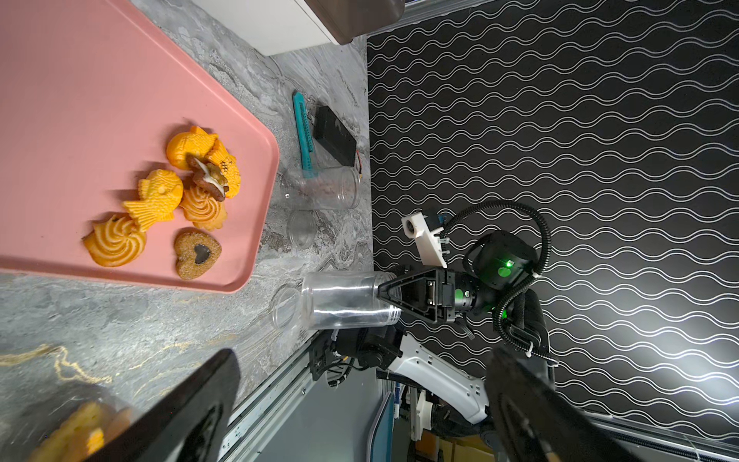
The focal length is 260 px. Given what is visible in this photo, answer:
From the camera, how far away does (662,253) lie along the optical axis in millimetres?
576

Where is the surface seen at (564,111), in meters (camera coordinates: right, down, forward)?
(0.493, -0.245, 0.632)

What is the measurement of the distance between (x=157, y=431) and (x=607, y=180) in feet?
2.751

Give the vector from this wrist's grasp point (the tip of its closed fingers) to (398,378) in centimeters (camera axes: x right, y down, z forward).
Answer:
(7.0, 25.3, 42.9)

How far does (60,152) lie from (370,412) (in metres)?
0.874

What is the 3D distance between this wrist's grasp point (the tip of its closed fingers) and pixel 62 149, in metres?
0.268

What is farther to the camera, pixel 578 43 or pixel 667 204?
pixel 578 43

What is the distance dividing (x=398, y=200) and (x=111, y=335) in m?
0.694

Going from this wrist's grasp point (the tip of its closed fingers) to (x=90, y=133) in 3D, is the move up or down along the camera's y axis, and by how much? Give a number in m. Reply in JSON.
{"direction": "up", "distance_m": 0.115}

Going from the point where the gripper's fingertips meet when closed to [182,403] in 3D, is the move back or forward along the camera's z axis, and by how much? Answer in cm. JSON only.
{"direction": "back", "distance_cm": 2.7}

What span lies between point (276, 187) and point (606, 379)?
880 millimetres

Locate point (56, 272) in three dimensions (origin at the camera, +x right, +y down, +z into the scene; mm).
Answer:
(-230, 38, 193)

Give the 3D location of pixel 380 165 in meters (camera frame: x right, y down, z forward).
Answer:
(0.052, -0.161, 0.833)

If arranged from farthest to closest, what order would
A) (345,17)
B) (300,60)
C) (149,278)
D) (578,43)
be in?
1. (578,43)
2. (300,60)
3. (345,17)
4. (149,278)

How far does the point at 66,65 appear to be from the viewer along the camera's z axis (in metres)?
0.196

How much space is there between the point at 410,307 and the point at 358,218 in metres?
0.384

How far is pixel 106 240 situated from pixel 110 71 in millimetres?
135

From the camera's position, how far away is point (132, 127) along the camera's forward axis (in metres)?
0.235

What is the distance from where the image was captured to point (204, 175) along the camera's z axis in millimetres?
263

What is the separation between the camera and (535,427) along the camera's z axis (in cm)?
7.2

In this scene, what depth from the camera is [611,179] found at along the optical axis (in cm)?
60.4

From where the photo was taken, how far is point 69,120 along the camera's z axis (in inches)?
7.79

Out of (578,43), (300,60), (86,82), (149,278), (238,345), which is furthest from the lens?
(578,43)

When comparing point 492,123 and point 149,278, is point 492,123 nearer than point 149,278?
No

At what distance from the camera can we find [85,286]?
210 millimetres

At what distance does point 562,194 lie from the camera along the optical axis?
646 millimetres
